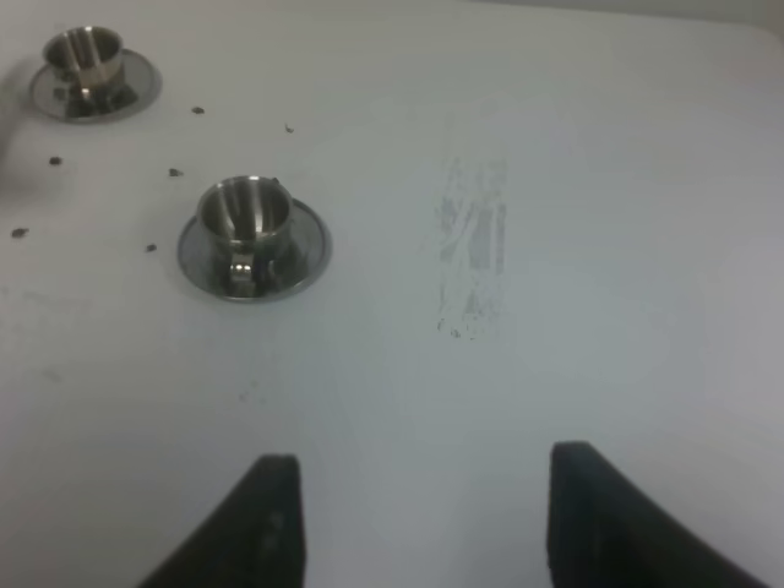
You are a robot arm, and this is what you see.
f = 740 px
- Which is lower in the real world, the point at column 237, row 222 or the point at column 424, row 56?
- The point at column 424, row 56
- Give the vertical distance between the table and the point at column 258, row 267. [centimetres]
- Approx. 1.8 centimeters
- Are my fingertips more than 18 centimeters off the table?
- Yep
